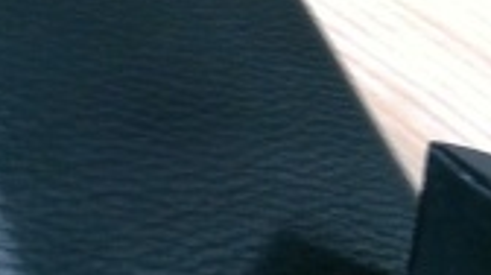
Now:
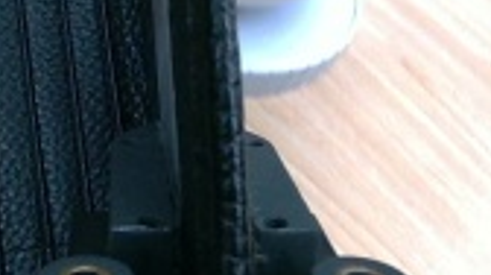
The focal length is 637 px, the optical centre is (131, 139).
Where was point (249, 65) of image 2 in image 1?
out of view
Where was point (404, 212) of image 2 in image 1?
out of view
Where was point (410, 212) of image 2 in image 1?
out of view
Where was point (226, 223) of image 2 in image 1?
on the gripper
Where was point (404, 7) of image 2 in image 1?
out of view
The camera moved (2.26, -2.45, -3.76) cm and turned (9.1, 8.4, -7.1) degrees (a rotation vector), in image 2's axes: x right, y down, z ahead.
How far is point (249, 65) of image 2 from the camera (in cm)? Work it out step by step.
Match in image 1: out of view, so can't triangulate
Depth by eye ≈ 24.0 cm
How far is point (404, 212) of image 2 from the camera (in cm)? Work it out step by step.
Match in image 1: out of view, so can't triangulate
Depth by eye ≈ 24.4 cm
